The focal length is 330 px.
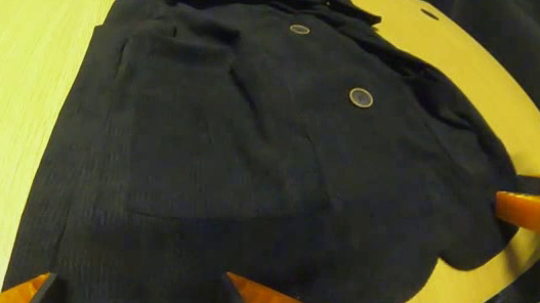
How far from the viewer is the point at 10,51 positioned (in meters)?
0.194

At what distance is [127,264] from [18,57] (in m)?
0.211

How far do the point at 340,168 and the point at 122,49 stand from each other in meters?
0.177

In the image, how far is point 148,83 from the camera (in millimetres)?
195

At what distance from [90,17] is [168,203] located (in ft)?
0.793

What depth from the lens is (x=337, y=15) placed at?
1.120 ft

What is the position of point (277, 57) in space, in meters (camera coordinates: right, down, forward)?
(0.010, -0.084, 0.255)

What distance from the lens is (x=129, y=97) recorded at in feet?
0.600

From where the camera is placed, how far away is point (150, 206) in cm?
14.4

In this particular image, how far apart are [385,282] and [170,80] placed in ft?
0.639

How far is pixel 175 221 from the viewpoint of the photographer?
0.144 m

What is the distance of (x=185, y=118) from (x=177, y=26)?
0.394 feet

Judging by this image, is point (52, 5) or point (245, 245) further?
point (52, 5)

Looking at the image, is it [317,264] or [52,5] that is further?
[52,5]

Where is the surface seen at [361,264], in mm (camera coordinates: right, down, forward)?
(53, 65, 160)

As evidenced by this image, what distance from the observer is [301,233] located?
160 millimetres

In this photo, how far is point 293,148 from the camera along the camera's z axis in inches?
7.46

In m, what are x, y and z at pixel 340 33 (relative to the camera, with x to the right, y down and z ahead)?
(0.087, -0.139, 0.329)

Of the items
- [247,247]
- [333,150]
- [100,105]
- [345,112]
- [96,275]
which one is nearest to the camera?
[96,275]

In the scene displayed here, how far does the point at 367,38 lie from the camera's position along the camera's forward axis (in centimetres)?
33.0

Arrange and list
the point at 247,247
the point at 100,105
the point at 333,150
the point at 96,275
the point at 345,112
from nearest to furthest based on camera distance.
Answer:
the point at 96,275 → the point at 247,247 → the point at 100,105 → the point at 333,150 → the point at 345,112

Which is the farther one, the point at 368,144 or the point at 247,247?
the point at 368,144

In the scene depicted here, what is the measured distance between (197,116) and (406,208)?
0.486ft
